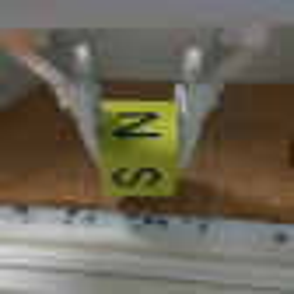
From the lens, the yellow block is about 16.8 centimeters away.
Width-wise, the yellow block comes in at 3.5 centimeters.
